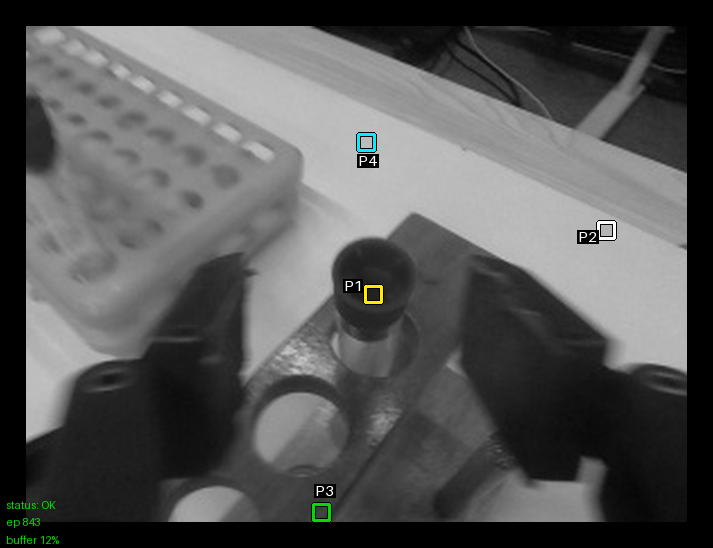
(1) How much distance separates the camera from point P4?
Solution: 31.5cm
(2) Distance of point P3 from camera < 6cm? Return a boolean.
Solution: False
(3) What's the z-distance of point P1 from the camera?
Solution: 9.9cm
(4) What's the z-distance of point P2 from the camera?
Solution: 28.2cm
